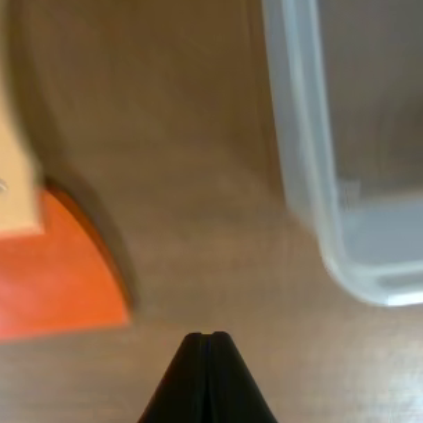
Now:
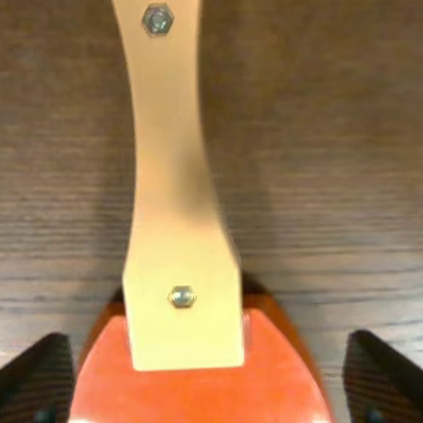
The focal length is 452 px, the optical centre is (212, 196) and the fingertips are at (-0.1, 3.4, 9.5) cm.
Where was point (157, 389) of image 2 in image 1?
out of view
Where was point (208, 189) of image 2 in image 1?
[8, 110]
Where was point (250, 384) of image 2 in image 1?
[51, 250]
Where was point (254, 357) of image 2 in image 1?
[53, 230]
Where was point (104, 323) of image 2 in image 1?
out of view
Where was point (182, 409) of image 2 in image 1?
[3, 268]
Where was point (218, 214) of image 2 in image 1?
[15, 126]
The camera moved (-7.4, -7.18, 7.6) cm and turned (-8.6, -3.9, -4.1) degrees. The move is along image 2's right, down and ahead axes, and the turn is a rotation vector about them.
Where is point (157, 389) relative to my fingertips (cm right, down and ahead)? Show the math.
Same point in image 1: out of view, so can't triangulate
Estimated depth ~ 14.5 cm
Right of the camera = (x - centre x) * depth / focal length = (157 - 212) * 14.5 / 452 = -1.8 cm
Down from the camera = (y - centre y) * depth / focal length = (389 - 196) * 14.5 / 452 = 6.2 cm
Offset = (right, down, depth) - fingertips = (-1.8, 6.2, 14.5) - (-0.1, 3.4, 9.5) = (-1.7, 2.8, 5.0) cm
If I closed now, would that point be between the fingertips? no
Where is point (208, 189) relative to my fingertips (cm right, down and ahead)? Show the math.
Same point in image 1: (8, 110)
Lens distortion: small
With the camera's turn undone = (8, 110) rotated by (8.6, 3.9, 4.1) degrees = (45, 27)
Shift in x = 45 - 208 = -163 px
Pixels from centre = 45 - 212 = -167 px
Depth = (focal length * move right - pixels from centre * move ahead) / shift = (452 * (-7.4) - (-167) * 7.6) / (-163) = (-3344.8 - (-1269.2)) / (-163) = -2075.6 / (-163) = 12.7 cm
Right of the camera = (x - centre x) * depth / focal length = (208 - 212) * 12.7 / 452 = -0.1 cm
Down from the camera = (y - centre y) * depth / focal length = (189 - 196) * 12.7 / 452 = -0.2 cm
Offset = (right, down, depth) - fingertips = (-0.1, -0.2, 12.7) - (-0.1, 3.4, 9.5) = (0.0, -3.6, 3.2) cm
If I closed now, would that point be between the fingertips? no
